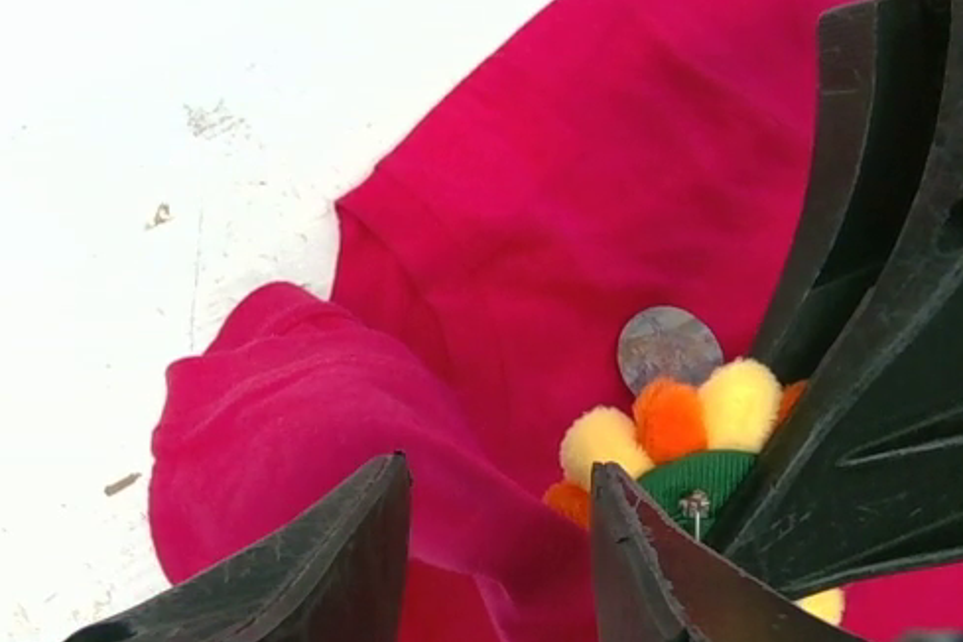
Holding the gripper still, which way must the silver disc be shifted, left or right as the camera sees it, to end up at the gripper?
left

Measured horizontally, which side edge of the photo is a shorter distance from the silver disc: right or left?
right

